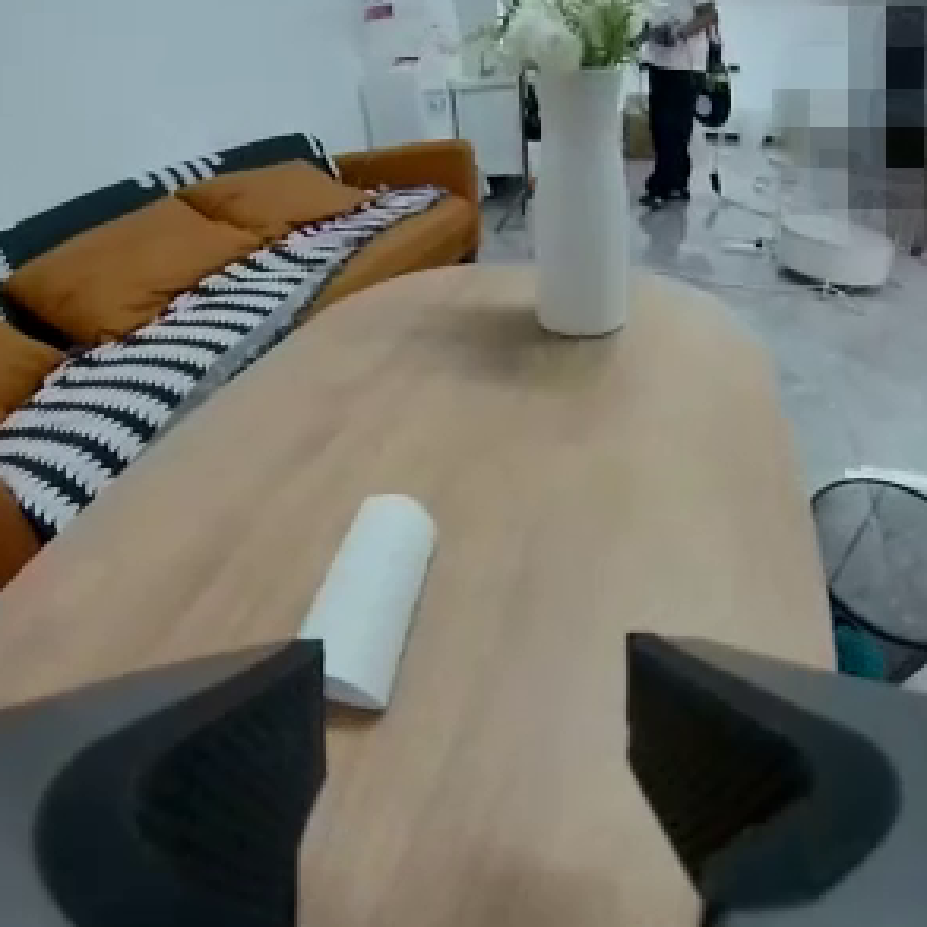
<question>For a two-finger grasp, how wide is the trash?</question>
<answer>45 mm.</answer>
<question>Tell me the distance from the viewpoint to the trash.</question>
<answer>212 mm.</answer>
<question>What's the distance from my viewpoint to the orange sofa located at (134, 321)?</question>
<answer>794 mm.</answer>
